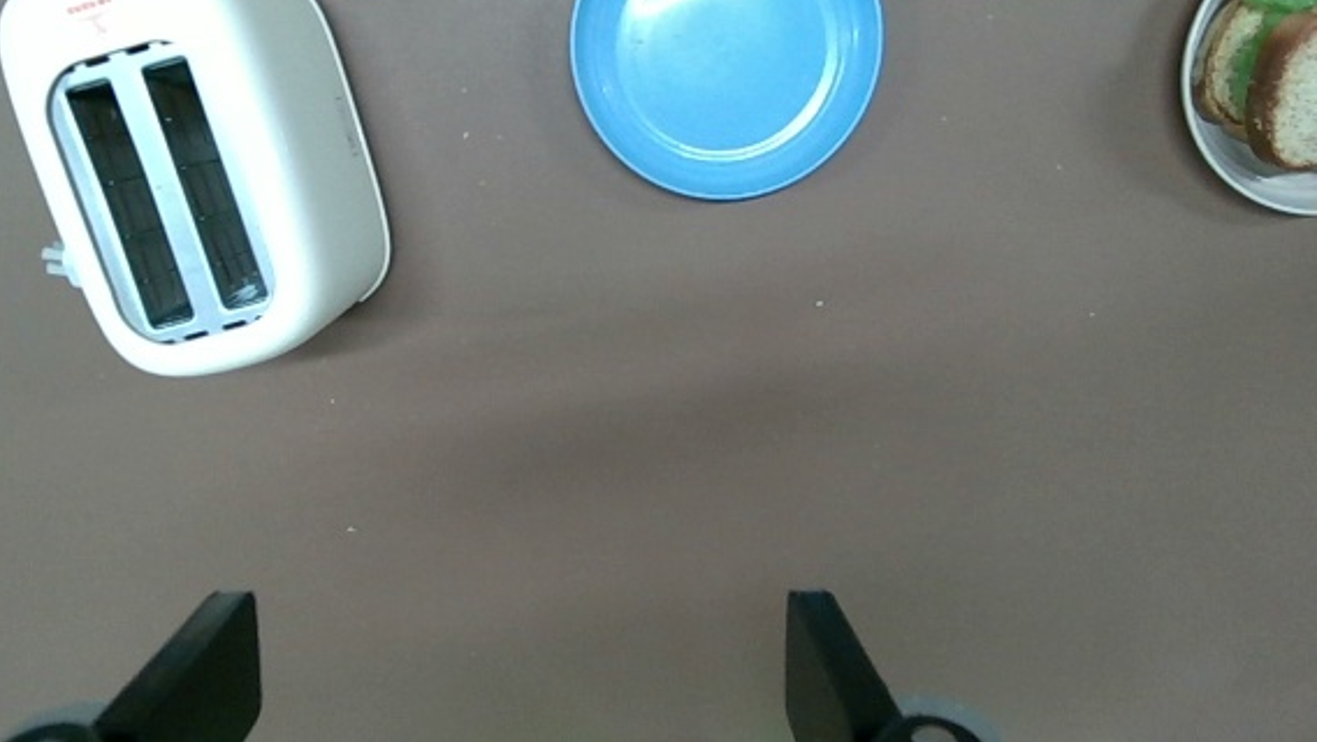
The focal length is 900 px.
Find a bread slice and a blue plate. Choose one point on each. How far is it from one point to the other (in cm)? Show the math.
Bread slice: pixel (1283, 86), depth ≈ 52.4 cm
Blue plate: pixel (726, 28), depth ≈ 58.4 cm
Gap in the image plane ≈ 32.2 cm
Depth gap = 58.4 − 52.4 = 6.0 cm
Straight-line distance = √(gap in the image plane² + depth gap²) = √(32.2² + 6.0²) = 32.8 cm
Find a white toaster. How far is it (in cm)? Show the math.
Location: (175, 77)
Edges: (42, 189), (355, 111)
Apparent size = √((355 − 42)² + (189 − 111)²) = 323 px
Physical size ≈ 18.5 cm
Depth = focal length × physical size / apparent size = 900 × 18.5 / 323 = 51.5 cm
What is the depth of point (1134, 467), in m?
0.648
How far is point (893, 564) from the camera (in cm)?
66.7
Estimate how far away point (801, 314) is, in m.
0.629
